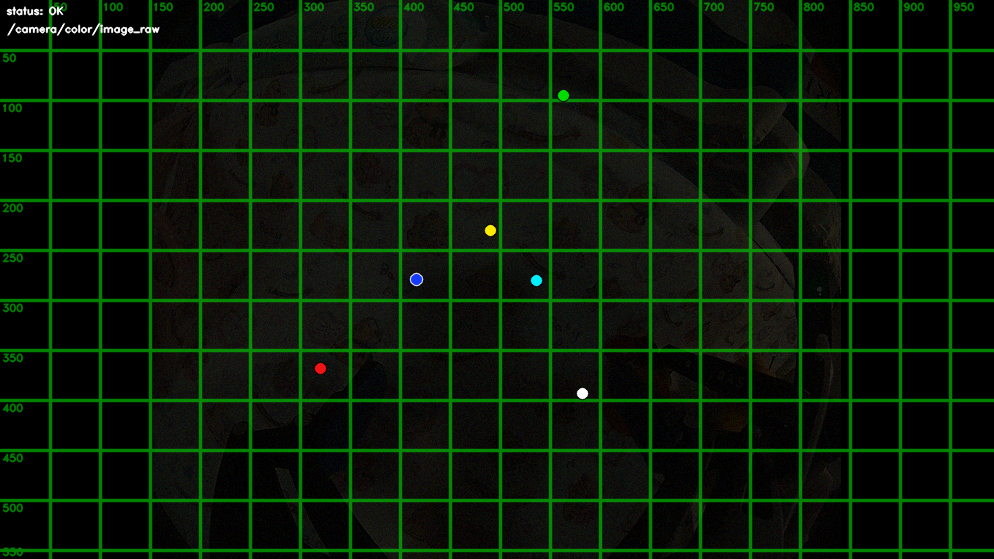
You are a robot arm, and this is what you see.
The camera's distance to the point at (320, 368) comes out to 123 millimeters.
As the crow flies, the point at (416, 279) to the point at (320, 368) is 91 millimeters.
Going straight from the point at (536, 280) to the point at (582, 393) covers 87 millimeters.
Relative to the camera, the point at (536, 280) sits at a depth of 185 millimeters.
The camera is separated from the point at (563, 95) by 181 millimeters.
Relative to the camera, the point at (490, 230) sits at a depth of 162 millimeters.
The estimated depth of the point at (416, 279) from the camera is 183 millimeters.
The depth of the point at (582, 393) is 170 millimeters.
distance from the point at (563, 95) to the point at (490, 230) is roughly 148 millimeters
